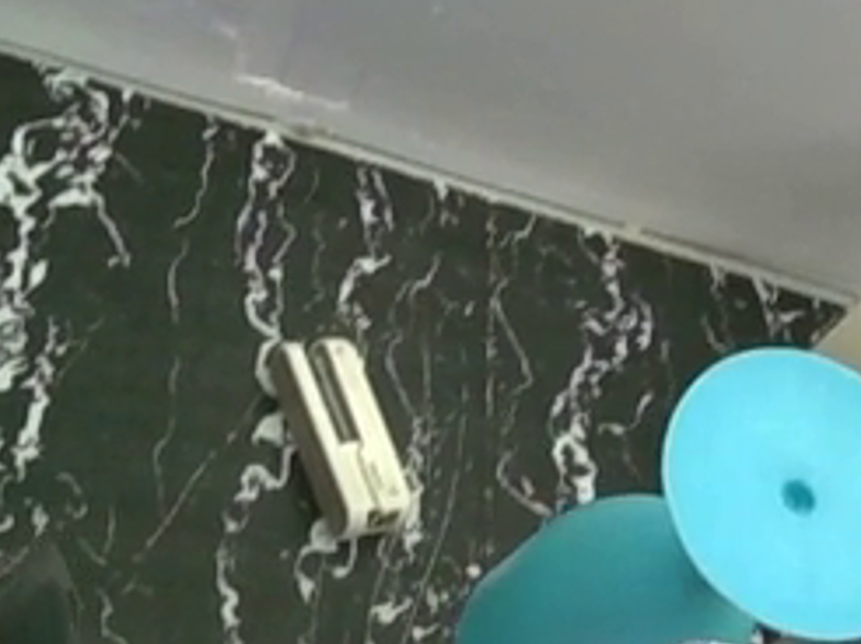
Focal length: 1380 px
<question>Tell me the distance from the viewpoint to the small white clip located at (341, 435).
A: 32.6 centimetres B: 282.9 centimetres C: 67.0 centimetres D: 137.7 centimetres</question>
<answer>C</answer>
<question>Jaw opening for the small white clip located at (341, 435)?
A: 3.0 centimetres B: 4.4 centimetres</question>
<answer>B</answer>
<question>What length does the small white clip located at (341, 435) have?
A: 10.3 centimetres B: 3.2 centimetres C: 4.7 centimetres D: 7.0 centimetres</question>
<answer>A</answer>
